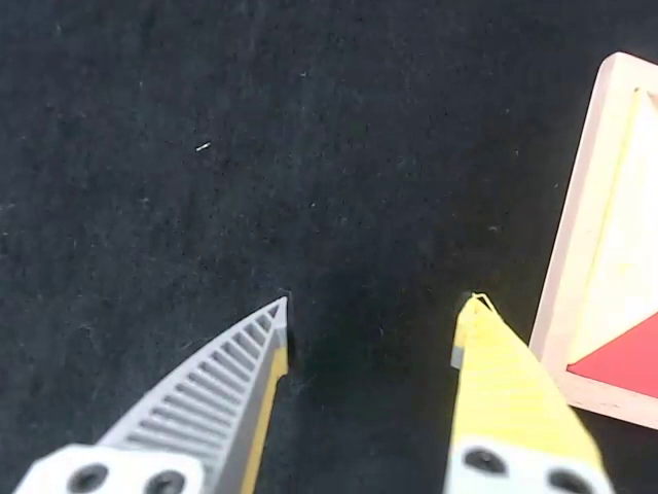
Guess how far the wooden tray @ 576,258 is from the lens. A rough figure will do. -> approx. 16 centimeters
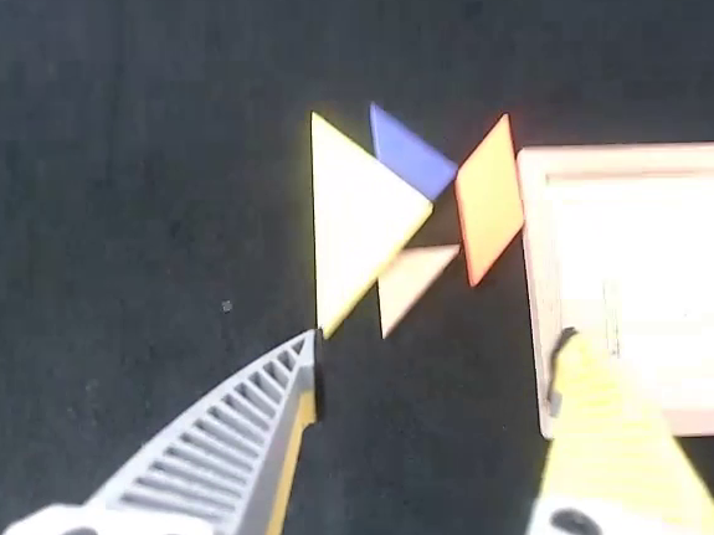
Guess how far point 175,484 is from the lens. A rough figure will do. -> approx. 8 centimeters
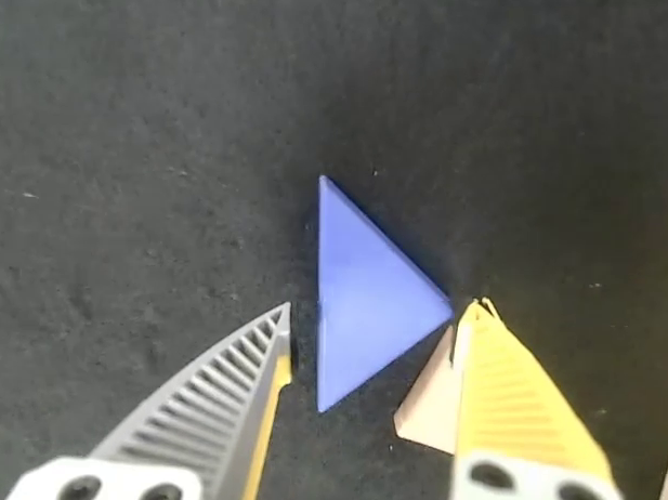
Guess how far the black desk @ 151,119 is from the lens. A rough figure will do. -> approx. 11 centimeters
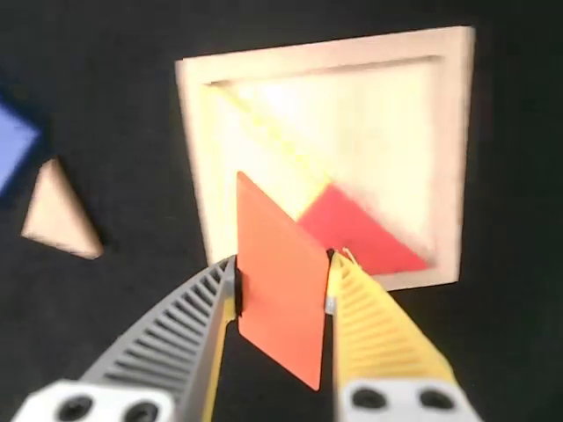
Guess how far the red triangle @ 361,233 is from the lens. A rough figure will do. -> approx. 19 centimeters
